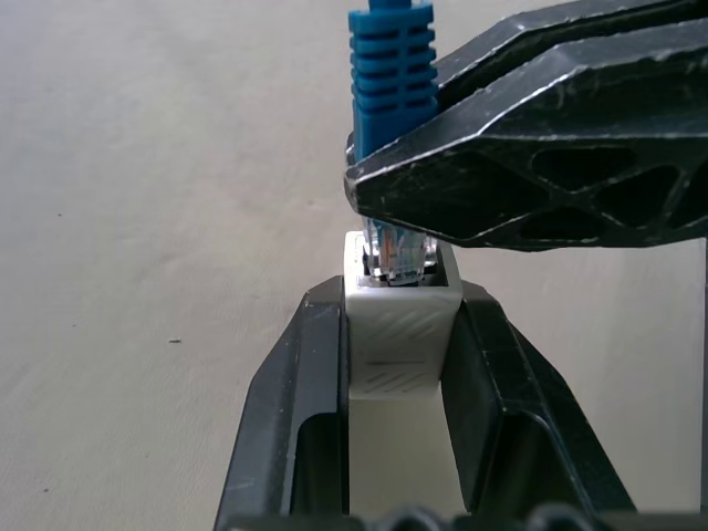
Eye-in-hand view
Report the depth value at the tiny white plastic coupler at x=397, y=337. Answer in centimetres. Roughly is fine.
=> 8 cm.
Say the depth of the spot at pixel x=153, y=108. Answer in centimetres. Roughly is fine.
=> 12 cm.
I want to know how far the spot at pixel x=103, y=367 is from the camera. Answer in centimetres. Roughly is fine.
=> 9 cm.
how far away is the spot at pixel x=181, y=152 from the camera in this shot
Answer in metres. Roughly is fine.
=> 0.12 m.
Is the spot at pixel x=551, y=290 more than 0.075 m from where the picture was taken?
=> Yes.
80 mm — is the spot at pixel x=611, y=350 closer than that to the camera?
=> No.
